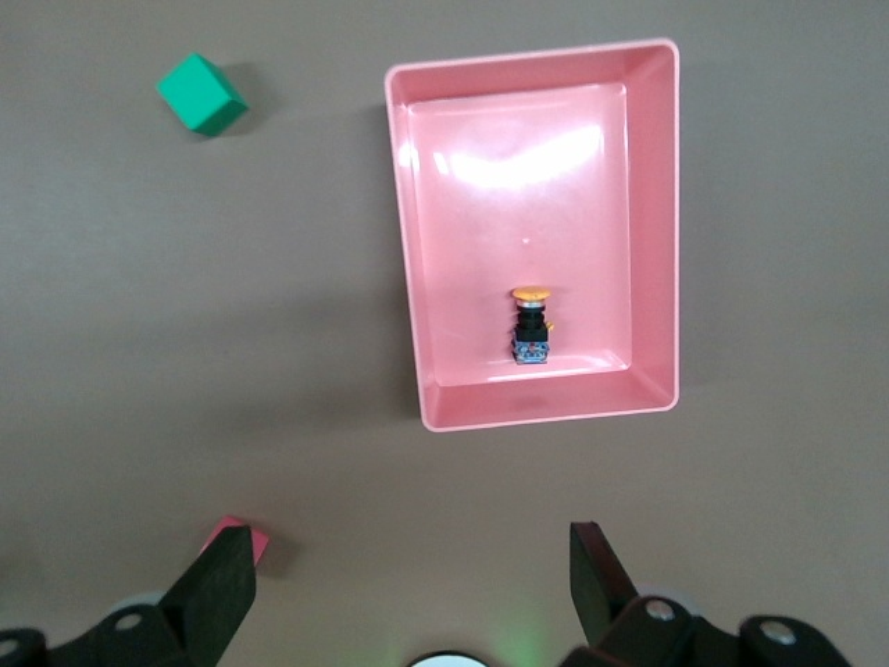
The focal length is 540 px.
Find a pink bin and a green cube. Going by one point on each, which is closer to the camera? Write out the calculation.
Pink bin: pixel (535, 160), depth ≈ 54.7 cm
Green cube: pixel (196, 89), depth ≈ 48.1 cm
Depths: 48.1 < 54.7
Closer: green cube
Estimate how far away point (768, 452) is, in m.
0.623
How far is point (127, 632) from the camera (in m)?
0.099
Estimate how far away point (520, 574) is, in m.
0.661
